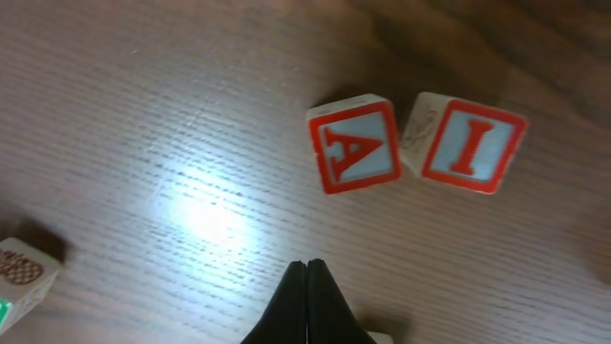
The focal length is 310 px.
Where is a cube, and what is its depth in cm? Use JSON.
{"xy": [29, 268], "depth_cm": 15.3}
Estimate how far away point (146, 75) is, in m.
0.132
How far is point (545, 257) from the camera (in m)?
0.154
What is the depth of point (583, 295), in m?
0.161
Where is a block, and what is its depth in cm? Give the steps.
Location: (463, 135)
Opposite edges: (451, 184), (472, 102)
Span in the image = √((472 − 451)² + (184 − 102)²) = 85 px
Actual span ≈ 2.9 cm
Depth = focal length × actual span / span in the image = 310 × 2.9 / 85 = 10.6 cm
